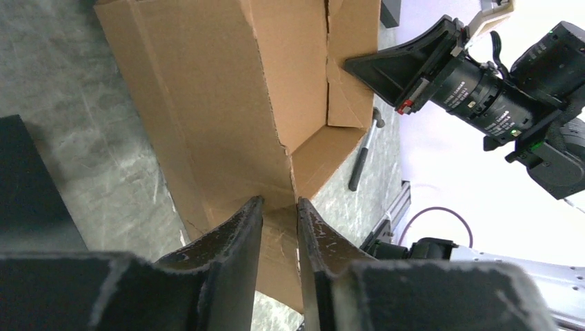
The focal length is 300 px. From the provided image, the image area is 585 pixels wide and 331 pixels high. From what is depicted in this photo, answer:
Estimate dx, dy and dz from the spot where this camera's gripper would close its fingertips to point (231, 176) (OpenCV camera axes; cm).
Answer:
(-2.6, -1.2, 0.7)

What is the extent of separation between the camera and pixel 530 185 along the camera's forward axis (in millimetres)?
643

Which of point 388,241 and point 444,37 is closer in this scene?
point 444,37

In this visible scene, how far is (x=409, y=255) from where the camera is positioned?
553mm

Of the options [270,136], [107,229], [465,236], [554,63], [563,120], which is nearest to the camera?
[270,136]

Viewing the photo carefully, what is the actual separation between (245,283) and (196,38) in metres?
0.098

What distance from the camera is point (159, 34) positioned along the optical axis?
13.1cm

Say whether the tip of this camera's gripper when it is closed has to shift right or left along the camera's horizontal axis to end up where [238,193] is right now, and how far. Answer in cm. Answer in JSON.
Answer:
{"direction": "left", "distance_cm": 2.3}

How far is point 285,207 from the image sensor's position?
14.7cm

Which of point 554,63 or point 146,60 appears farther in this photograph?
point 554,63

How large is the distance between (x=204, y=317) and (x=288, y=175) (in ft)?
0.273

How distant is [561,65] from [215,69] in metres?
0.318

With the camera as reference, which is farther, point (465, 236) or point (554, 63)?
point (465, 236)

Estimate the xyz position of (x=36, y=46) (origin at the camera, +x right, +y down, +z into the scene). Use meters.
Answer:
(-0.140, -0.066, 0.162)

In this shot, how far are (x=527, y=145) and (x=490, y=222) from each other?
1.616 feet

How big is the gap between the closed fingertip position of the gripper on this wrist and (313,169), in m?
0.180

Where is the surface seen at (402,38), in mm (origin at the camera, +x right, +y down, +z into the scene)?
(256, -297, 684)

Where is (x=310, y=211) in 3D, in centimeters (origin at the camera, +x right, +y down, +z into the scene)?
(0.8, 1.7, 11.9)

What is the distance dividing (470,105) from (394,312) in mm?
354

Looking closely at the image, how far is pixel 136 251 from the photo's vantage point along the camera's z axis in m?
0.214

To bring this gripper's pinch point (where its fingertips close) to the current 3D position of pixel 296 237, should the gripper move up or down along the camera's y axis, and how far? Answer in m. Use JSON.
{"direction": "down", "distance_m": 0.019}

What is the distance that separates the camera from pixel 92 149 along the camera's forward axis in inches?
7.36

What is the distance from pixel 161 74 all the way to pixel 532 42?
2.281 feet

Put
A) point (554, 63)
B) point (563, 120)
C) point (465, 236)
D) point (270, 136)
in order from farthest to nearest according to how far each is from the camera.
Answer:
1. point (465, 236)
2. point (563, 120)
3. point (554, 63)
4. point (270, 136)

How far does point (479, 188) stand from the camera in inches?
27.88

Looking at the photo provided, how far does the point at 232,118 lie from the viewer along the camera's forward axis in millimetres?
135

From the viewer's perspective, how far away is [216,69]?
4.94 inches
